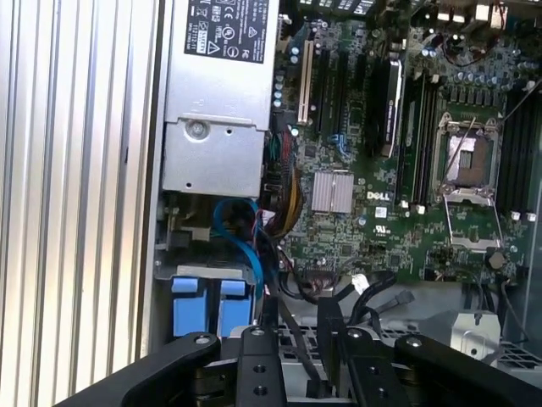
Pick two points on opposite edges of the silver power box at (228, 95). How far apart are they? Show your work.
Real span ≈ 6.4 cm
Edges: (168, 91), (270, 99)
Span in the image = √((270 - 168)² + (99 - 91)²) = 102 px
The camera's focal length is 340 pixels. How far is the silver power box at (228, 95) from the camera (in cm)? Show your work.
Depth = focal length · real span / span in the image = 340 · 6.4 / 102 = 21.3 cm
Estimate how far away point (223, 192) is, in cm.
21.6
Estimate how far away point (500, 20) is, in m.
0.345
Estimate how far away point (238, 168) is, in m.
0.216
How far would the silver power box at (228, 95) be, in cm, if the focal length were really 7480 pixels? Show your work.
Depth = focal length · real span / span in the image = 7480 · 6.4 / 102 = 469.3 cm
